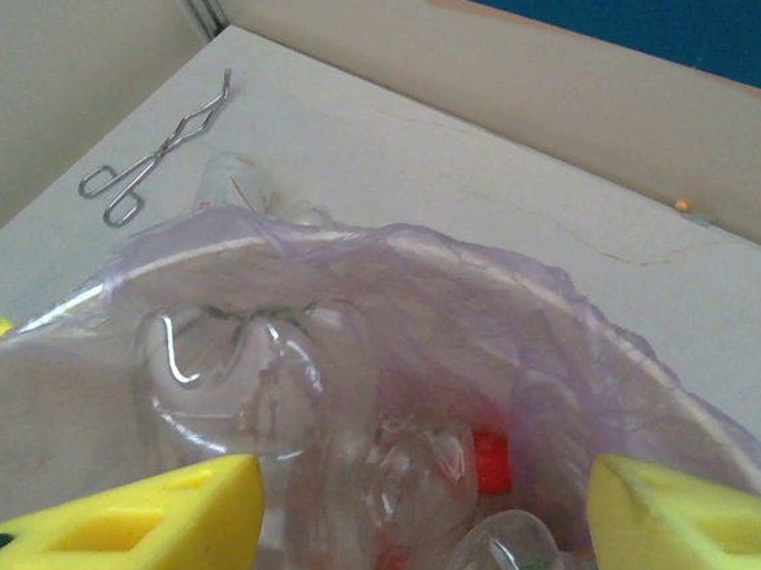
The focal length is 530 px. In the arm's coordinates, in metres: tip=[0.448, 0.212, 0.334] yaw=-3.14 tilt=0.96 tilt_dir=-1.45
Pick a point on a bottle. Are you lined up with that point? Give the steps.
Bottle: at (289, 361)
Going straight down, the gripper lands at: (493, 548)
Error right in the image ≈ -0.054 m
Error up in the image ≈ 0.045 m
Image right, in the arm's axes = (cos(yaw), sin(yaw)) = (cos(-3.14), sin(-3.14)) = (-1.000, -0.002)
Image up, in the arm's axes = (-sin(yaw), cos(yaw)) = (0.002, -1.000)
Move = error right × image right + error up × image up = -0.054 × (-1.000, -0.002) + 0.045 × (0.002, -1.000) = (0.054, -0.045) m
Target = tip + move = (0.448, 0.212) + (0.054, -0.045) = (0.502, 0.167) m
Distance to move = √(0.054² + (-0.045)²) = 0.070 m
Lined up (within 0.02 m)? 0.070 ≥ 0.02, so no
